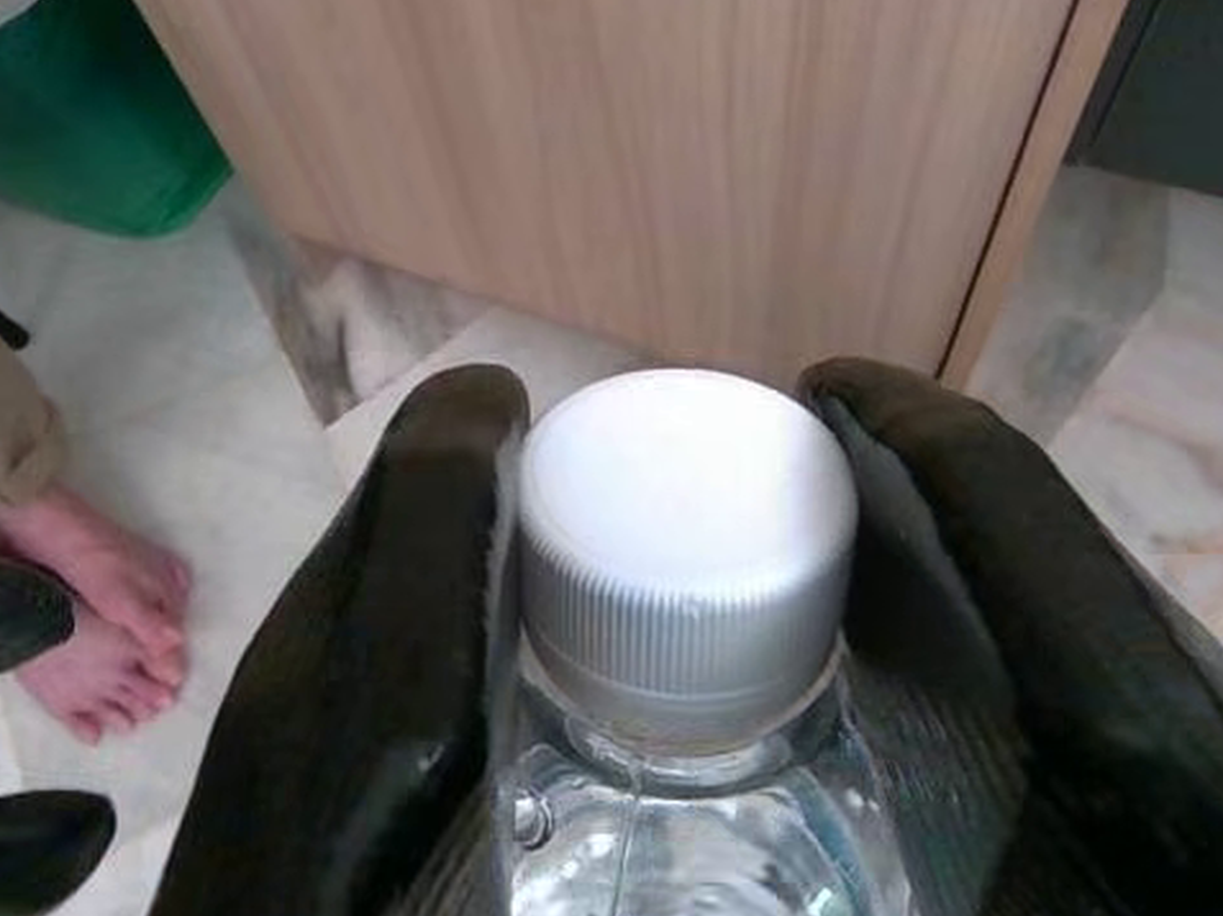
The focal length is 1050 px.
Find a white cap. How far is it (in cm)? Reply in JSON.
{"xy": [688, 496], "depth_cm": 8.1}
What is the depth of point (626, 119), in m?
0.542
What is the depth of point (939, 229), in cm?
50.1
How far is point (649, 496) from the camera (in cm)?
8.2
